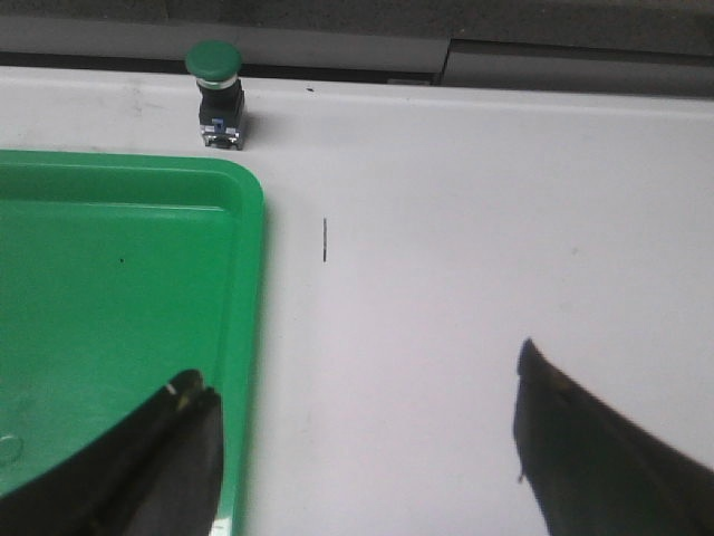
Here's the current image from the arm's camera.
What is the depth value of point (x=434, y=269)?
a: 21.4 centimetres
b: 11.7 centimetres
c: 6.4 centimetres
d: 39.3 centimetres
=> d
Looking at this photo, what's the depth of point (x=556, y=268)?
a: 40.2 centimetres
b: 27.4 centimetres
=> a
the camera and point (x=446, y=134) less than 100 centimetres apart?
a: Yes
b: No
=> a
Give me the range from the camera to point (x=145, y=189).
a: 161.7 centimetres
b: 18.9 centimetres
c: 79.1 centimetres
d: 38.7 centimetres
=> d
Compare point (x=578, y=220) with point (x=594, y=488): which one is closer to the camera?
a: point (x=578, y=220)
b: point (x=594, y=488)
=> b
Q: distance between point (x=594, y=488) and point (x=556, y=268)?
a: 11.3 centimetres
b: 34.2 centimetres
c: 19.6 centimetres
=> b
